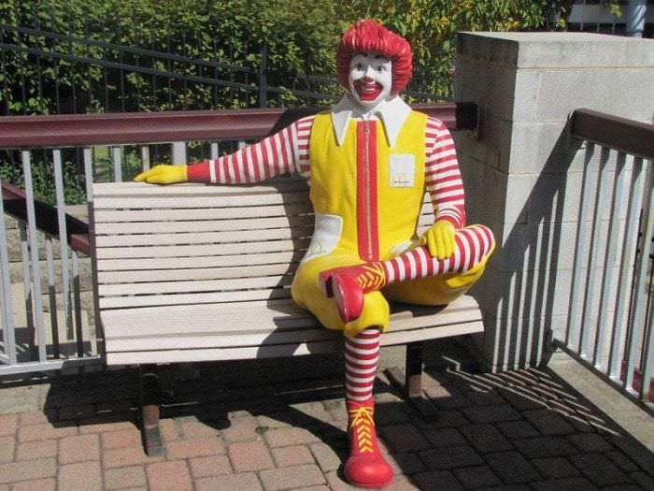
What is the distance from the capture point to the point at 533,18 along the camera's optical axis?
346 inches

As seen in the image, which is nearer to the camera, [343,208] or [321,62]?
[343,208]

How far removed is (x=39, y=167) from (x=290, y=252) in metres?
3.60

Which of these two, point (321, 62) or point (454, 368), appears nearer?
point (454, 368)

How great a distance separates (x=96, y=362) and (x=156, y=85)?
3450 millimetres

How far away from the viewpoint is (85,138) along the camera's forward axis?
394 cm

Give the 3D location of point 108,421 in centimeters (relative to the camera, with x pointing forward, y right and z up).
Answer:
(397, -93, -75)

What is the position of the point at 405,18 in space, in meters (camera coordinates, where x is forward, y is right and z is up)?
(8.29, 0.69, 2.02)

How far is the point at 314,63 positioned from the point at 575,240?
3.73 meters

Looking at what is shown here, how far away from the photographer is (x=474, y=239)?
3564 mm

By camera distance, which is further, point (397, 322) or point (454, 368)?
point (454, 368)

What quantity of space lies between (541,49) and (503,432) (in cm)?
164

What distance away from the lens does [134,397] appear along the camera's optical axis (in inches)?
165

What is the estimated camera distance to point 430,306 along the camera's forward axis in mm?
3777

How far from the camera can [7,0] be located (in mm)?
7090

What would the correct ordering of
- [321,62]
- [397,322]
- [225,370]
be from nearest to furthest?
[397,322]
[225,370]
[321,62]

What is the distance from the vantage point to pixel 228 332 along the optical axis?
141 inches

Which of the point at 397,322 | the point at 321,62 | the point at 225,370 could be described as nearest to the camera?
the point at 397,322

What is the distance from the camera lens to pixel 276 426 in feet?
12.9

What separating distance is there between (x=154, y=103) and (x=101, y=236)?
331 cm

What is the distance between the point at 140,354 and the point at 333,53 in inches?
179

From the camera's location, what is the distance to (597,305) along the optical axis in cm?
454

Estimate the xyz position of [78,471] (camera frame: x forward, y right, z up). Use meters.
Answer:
(3.57, -0.95, -0.87)
